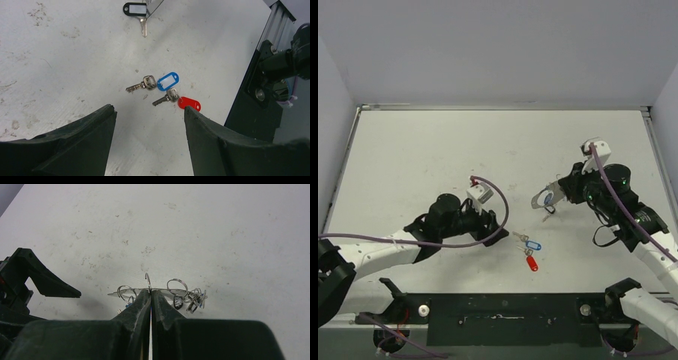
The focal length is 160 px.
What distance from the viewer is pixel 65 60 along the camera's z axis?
0.721 ft

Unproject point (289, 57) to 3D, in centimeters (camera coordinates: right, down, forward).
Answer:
(28.8, -7.0, 33.3)

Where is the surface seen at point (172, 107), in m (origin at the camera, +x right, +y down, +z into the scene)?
(0.031, 0.030, 0.269)

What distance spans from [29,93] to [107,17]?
16.2 centimetres

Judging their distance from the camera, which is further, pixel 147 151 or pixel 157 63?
pixel 157 63

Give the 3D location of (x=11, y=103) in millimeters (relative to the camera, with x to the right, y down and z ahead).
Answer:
(-168, 16, 184)

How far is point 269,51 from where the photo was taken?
421mm

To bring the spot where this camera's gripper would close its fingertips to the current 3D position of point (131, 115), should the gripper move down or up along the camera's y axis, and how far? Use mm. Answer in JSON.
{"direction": "down", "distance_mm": 21}

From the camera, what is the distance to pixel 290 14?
1.791 feet

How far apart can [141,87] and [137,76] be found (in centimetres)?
1.9

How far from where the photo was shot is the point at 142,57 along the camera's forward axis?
270 mm

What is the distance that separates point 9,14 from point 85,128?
0.23 m

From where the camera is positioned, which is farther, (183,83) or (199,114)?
(183,83)

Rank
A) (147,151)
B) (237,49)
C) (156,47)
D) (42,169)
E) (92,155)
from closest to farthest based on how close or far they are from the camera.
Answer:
1. (42,169)
2. (92,155)
3. (147,151)
4. (156,47)
5. (237,49)

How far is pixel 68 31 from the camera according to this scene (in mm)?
231

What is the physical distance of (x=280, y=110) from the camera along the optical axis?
1.268 feet

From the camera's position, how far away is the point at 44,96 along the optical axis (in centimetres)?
20.0

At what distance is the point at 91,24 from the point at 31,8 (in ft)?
0.26

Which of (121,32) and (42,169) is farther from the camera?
(121,32)

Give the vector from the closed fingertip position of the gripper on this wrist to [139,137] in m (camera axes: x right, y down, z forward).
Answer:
(-0.017, 0.053, 0.085)

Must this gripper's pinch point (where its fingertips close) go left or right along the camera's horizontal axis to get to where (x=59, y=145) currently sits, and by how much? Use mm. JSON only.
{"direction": "left", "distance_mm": 33}

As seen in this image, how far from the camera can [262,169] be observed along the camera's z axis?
0.04 meters

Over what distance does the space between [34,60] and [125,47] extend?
12.7 cm

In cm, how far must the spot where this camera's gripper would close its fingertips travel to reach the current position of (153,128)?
10.7

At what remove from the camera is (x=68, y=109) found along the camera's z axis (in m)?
0.21

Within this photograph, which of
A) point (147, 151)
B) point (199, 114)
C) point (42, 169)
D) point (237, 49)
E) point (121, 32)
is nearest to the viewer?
point (42, 169)

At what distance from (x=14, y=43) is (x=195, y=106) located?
282mm
